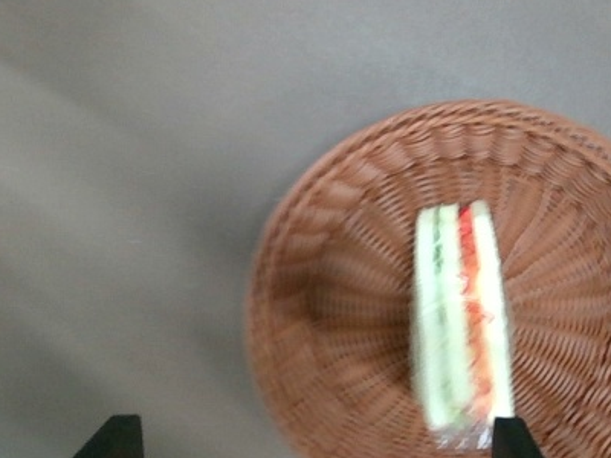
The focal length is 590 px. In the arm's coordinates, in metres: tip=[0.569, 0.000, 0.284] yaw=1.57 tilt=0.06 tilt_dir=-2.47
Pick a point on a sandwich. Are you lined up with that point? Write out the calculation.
Sandwich: at (462, 321)
Where the gripper would land: (360, 263)
Gap right in the picture ≈ 0.063 m
Gap up in the picture ≈ -0.021 m
Picture right, in the arm's axes = (cos(yaw), sin(yaw)) = (cos(1.57), sin(1.57)) = (0.001, 1.000)
Picture up, in the arm's axes = (-sin(yaw), cos(yaw)) = (-1.000, 0.001)
Move = gap right × picture right + gap up × picture up = 0.063 × (0.001, 1.000) + (-0.021) × (-1.000, 0.001) = (0.021, 0.063) m
New position = tip + move = (0.569, 0.000) + (0.021, 0.063) = (0.590, 0.063) m
Distance to move = √(0.021² + 0.063²) = 0.066 m
Lined up (within 0.02 m)? 0.066 ≥ 0.02, so no
